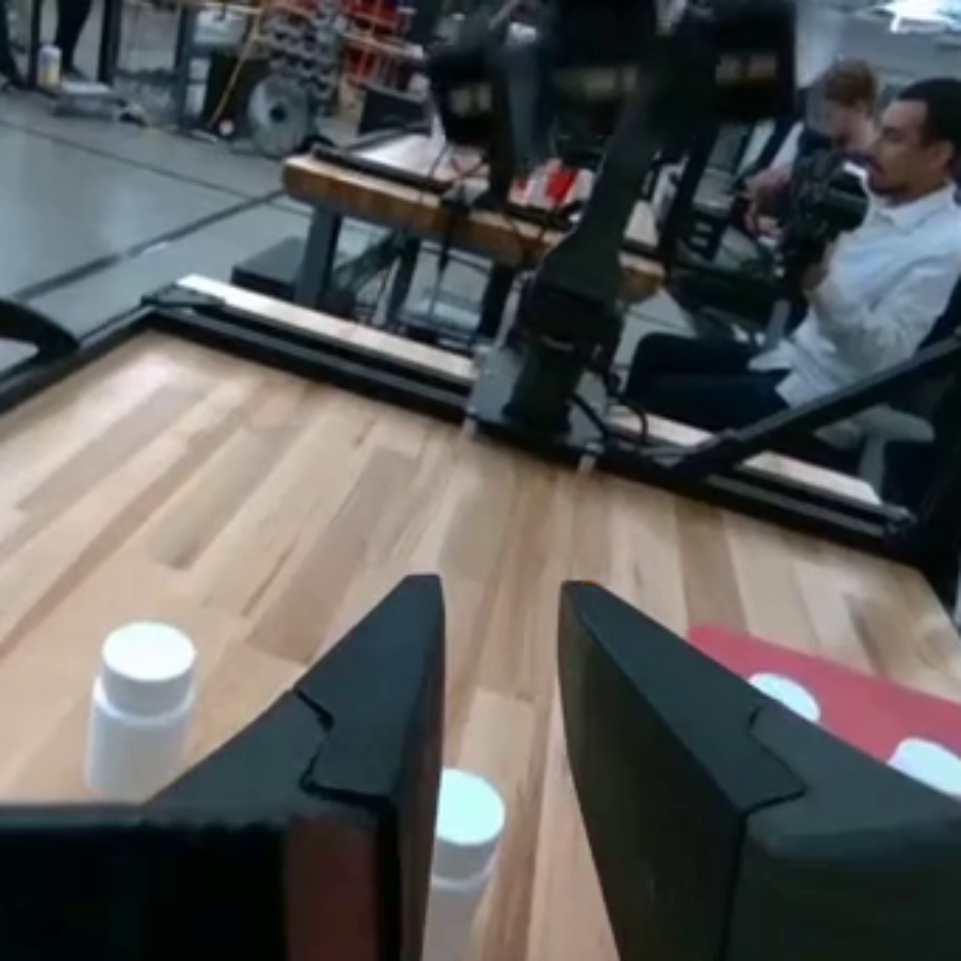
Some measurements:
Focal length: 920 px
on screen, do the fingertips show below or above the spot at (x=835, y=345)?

below

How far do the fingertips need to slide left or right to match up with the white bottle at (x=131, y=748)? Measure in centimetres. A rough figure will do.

13 left

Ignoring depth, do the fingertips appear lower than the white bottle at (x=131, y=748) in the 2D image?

no

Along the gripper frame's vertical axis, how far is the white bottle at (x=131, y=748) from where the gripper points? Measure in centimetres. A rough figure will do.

17 down

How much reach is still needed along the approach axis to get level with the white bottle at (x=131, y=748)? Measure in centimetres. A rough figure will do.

20

